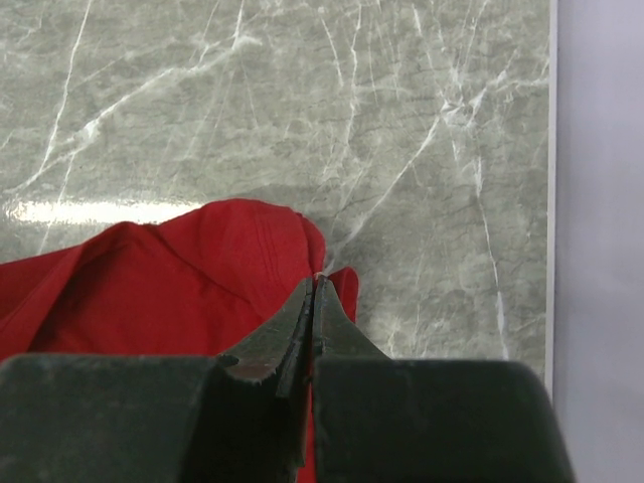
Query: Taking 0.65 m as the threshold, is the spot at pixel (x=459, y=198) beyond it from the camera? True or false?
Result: false
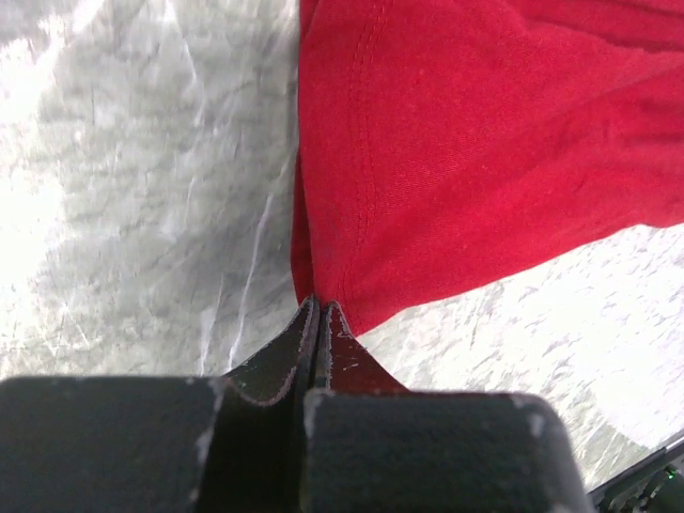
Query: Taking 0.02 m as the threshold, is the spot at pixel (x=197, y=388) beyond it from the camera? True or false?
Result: true
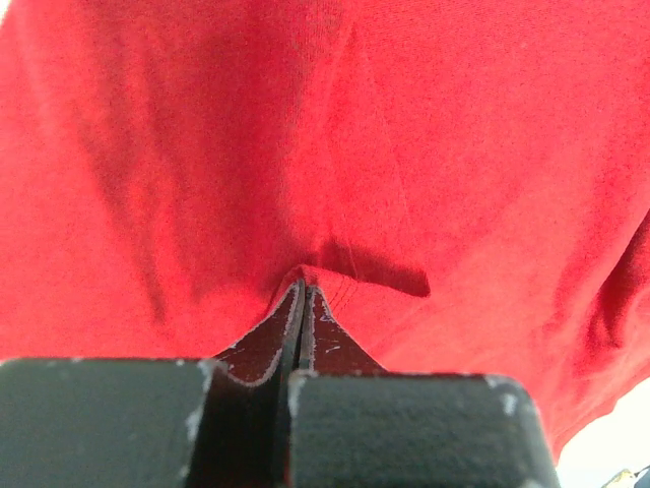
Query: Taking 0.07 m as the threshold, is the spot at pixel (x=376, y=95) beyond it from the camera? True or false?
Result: true
